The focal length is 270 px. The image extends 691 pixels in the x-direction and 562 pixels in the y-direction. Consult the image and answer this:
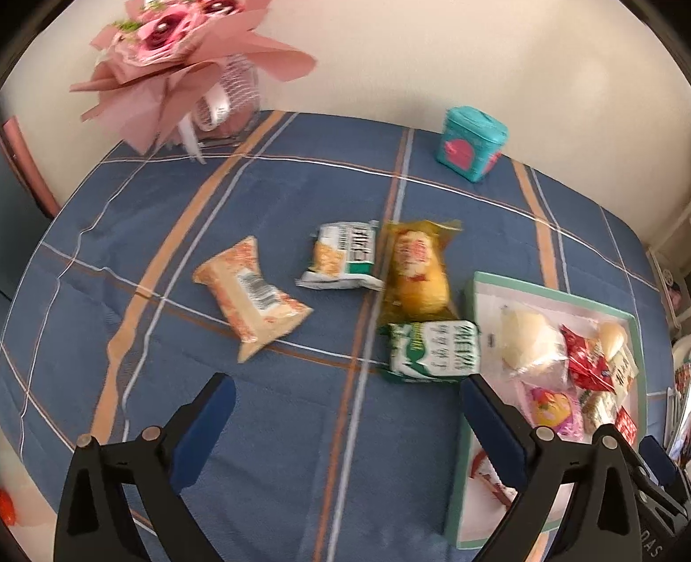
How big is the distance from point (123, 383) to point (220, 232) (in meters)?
0.182

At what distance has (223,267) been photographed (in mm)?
199

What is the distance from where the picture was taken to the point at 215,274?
19.7cm

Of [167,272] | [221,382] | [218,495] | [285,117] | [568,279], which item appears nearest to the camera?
[221,382]

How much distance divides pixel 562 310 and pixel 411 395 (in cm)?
20.4

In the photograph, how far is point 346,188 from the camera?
11.71 inches

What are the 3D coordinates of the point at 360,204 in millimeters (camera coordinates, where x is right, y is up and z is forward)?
(17, 83, 286)

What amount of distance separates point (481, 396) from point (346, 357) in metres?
0.134

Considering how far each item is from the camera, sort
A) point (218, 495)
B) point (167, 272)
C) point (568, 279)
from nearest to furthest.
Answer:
point (218, 495) → point (167, 272) → point (568, 279)

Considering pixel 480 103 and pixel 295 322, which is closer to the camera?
pixel 295 322

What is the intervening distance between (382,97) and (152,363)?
18.55 inches

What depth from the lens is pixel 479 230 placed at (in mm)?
279

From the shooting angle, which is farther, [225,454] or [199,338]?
[199,338]

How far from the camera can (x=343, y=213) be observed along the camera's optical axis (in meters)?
0.278

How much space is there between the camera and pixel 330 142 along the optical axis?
0.353 metres

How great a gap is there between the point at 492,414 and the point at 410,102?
447 millimetres

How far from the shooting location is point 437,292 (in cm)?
19.9

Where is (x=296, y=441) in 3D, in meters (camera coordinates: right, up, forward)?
(-0.036, -0.116, 0.170)

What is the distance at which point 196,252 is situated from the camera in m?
0.249

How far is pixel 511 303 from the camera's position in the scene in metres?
0.214

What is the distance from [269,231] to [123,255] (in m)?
0.190

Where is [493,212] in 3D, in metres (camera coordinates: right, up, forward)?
(0.184, 0.088, 0.298)

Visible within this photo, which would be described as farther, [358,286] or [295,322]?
[358,286]
